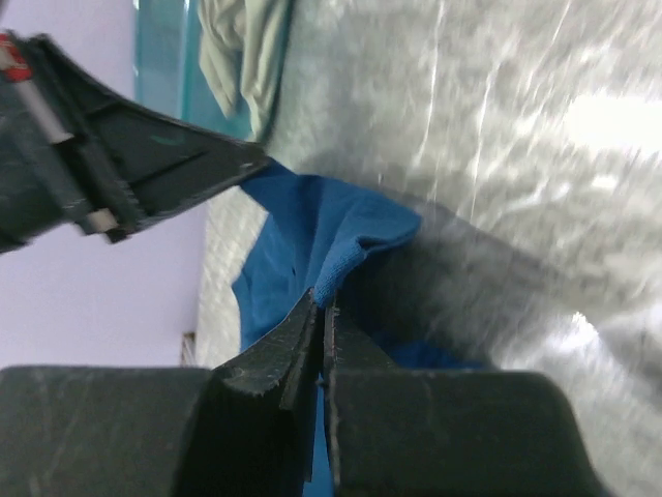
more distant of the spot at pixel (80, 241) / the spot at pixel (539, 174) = The spot at pixel (80, 241).
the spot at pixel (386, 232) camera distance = 17.3 cm.
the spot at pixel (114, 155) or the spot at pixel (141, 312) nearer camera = The spot at pixel (114, 155).
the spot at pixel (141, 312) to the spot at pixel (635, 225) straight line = 65.0 cm.
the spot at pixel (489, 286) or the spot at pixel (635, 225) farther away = The spot at pixel (489, 286).
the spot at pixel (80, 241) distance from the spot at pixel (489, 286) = 53.7 cm.
